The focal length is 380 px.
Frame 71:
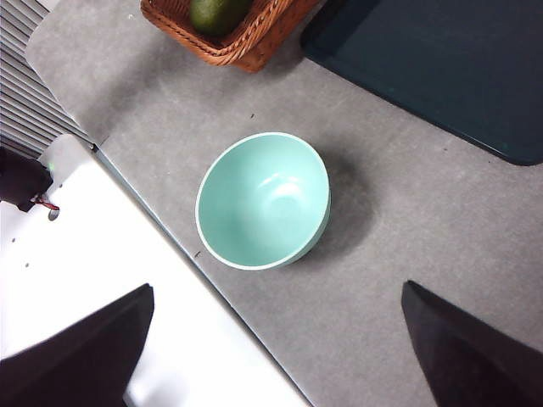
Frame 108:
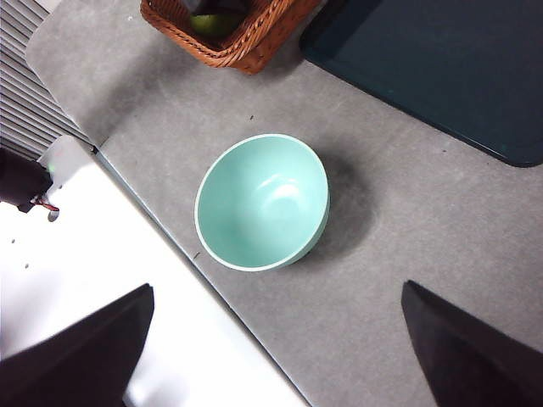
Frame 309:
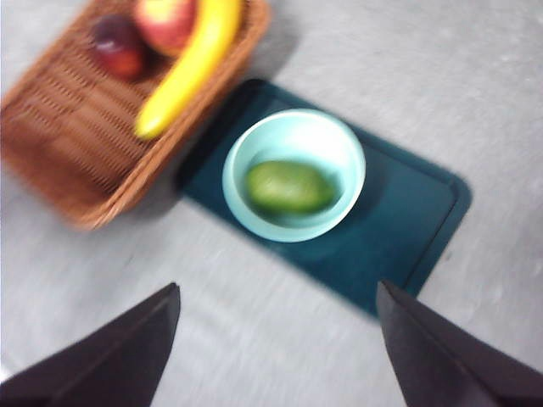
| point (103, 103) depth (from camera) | 17.2 in. |
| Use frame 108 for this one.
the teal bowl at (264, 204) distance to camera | 14.5 in. |
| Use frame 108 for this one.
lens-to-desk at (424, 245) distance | 12.0 in. |
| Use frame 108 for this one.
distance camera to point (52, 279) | 17.8 in. |
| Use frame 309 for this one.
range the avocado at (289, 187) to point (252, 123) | 4.6 in. |
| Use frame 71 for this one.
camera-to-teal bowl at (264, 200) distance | 14.5 in. |
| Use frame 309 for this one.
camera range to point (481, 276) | 13.4 in. |
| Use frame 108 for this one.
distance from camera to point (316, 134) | 14.9 in. |
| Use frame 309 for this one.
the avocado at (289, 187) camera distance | 13.1 in. |
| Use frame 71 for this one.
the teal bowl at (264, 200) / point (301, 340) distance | 5.2 in. |
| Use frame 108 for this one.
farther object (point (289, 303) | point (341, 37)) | Point (341, 37). |
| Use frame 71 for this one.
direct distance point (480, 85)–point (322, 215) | 7.0 in. |
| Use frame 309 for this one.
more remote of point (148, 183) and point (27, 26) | Point (27, 26). |
